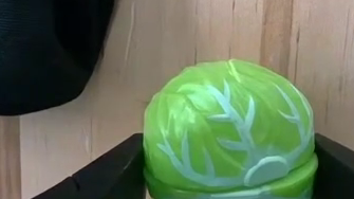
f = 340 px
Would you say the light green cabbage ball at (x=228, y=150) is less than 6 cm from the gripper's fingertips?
Yes
